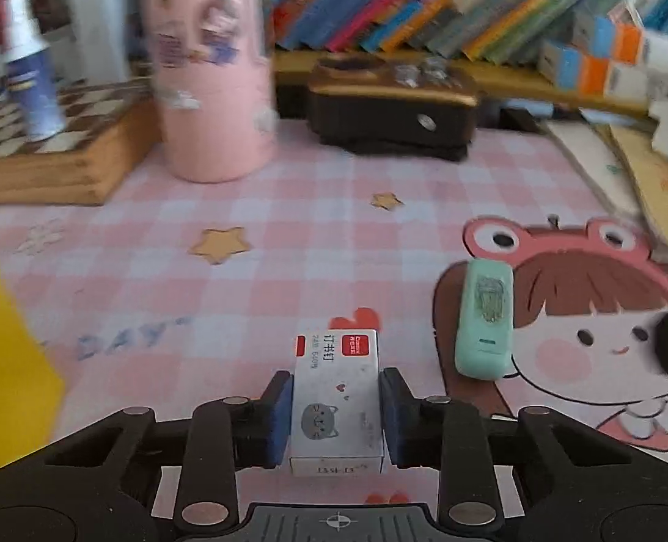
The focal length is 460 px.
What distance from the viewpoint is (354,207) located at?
286 mm

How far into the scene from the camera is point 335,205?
288 mm

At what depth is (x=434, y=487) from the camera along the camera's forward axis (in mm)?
154

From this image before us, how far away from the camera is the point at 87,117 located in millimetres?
308

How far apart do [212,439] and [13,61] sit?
31.7 centimetres

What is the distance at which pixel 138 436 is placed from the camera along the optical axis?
79mm

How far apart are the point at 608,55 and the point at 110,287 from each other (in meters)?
0.461

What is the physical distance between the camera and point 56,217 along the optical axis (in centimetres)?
28.6

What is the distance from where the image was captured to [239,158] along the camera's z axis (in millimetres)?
305

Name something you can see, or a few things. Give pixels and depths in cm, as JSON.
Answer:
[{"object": "mint green stapler", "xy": [485, 318], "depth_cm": 19.3}, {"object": "small white staple box", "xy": [337, 401], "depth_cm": 12.8}, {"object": "pink checked desk mat", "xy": [277, 227], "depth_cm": 27.2}]

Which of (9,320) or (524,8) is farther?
(524,8)

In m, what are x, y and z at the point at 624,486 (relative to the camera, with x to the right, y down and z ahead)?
(0.047, 0.035, 0.057)

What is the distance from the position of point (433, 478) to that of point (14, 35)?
0.367 metres

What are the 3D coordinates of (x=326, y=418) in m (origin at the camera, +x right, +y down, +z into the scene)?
(-0.002, 0.042, 0.125)

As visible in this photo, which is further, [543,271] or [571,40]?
[571,40]

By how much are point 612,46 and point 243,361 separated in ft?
1.400

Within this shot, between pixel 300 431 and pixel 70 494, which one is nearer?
pixel 70 494

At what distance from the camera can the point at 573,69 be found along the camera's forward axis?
0.365 metres
